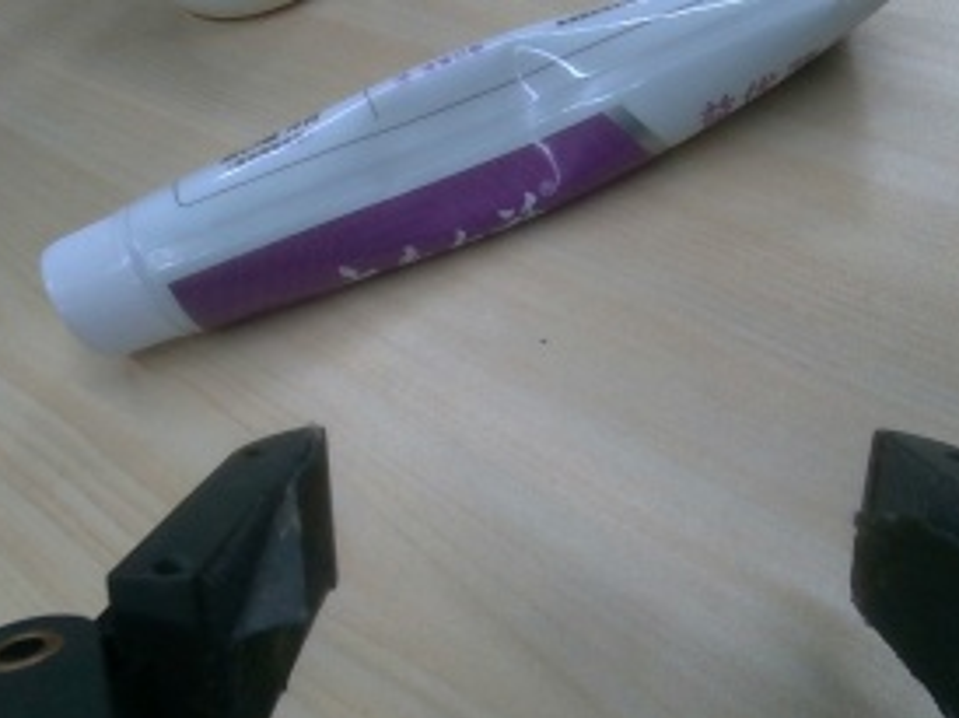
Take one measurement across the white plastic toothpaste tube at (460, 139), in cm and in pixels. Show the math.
Physical size ~ 3.7 cm
Edges: (429, 65), (499, 229)
Size in the image = sqrt((499 - 429)**2 + (229 - 65)**2) = 178 px
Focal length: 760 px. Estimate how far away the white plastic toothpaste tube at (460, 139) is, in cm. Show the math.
Distance = focal length * physical size / size in the image = 760 * 3.7 / 178 = 15.8 cm
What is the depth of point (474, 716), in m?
0.13
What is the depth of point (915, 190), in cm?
16.5
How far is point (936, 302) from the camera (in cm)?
15.0
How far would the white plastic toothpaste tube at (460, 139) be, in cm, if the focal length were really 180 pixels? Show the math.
Distance = focal length * physical size / size in the image = 180 * 3.7 / 178 = 3.7 cm
